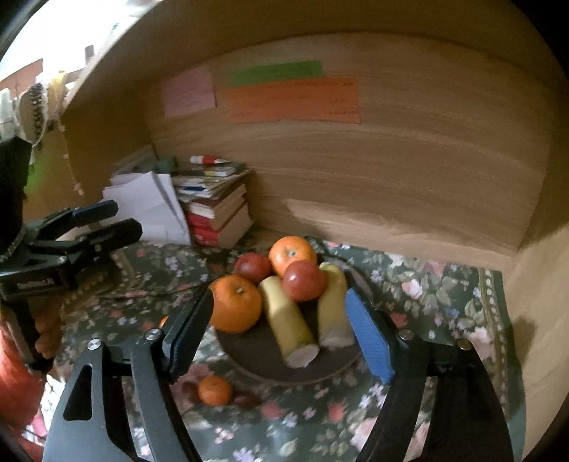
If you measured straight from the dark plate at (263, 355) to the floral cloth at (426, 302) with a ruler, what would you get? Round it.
The distance is about 23 centimeters.

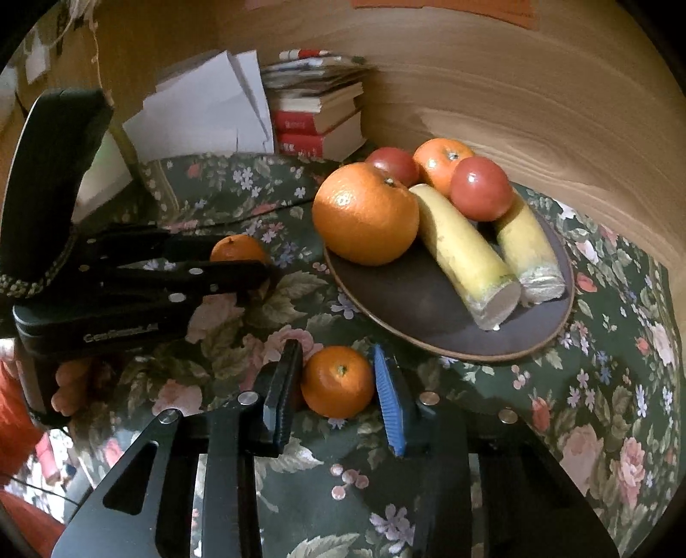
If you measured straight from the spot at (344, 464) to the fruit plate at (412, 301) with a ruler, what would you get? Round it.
The distance is about 10 centimeters.

